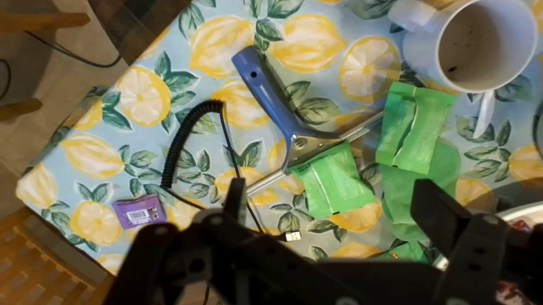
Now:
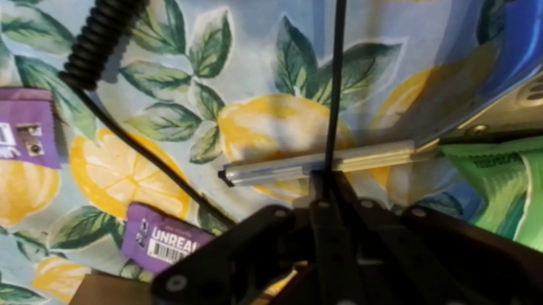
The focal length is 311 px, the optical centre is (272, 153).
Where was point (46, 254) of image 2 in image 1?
hidden
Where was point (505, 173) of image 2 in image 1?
[304, 171]
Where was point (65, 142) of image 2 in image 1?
[165, 210]
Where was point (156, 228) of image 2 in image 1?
hidden
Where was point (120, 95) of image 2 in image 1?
[179, 186]
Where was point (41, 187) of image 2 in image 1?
hidden
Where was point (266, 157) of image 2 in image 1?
hidden
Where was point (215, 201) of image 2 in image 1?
hidden
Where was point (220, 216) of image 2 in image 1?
hidden
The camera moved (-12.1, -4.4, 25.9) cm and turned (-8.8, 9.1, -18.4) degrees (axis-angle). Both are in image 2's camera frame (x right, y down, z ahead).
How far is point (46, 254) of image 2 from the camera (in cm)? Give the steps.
Same point in image 1: hidden, so can't triangulate
Depth by eye ~ 23.3 cm
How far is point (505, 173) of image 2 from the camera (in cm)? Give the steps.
Same point in image 1: (304, 171)
Lens distortion: small
With the camera's turn undone = (304, 171) rotated by (8.8, -9.1, 18.4) degrees = (256, 125)
Shift in x = 256 - 505 = -249 px
Pixels from centre = 256 - 272 = -16 px
Depth = (focal length * move right - pixels from centre * move ahead) / shift = (311 * (-12.1) - (-16) * 25.9) / (-249) = (-3763.1 - (-414.4)) / (-249) = -3348.7 / (-249) = 13.4 cm
